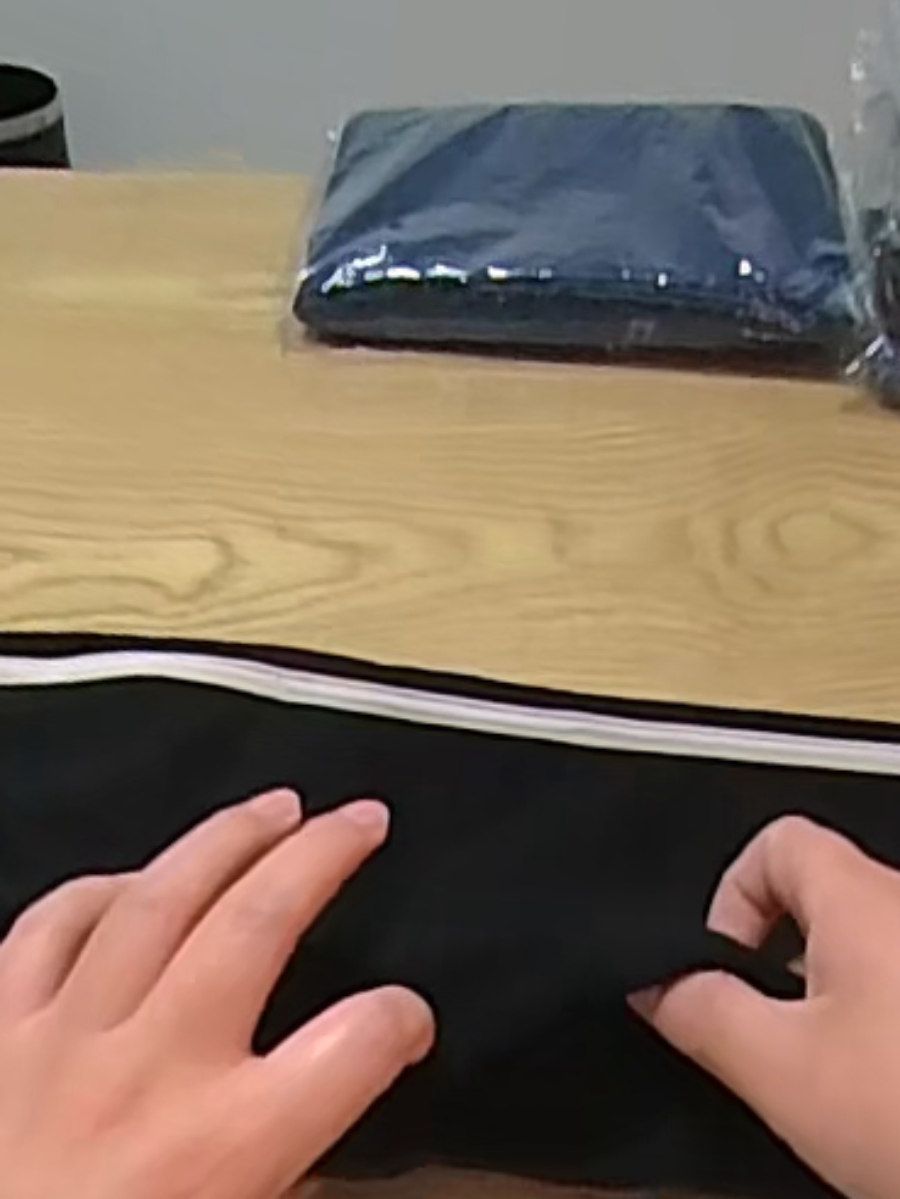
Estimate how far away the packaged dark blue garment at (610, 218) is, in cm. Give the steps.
Endpoints: (311, 211), (847, 240)
True size ~ 25.6 cm
Size in pixels = sqrt((847 - 311)**2 + (240 - 211)**2) = 537 px
Focal length ~ 1400 px
Depth = focal length * true size / size in pixels = 1400 * 25.6 / 537 = 66.7 cm
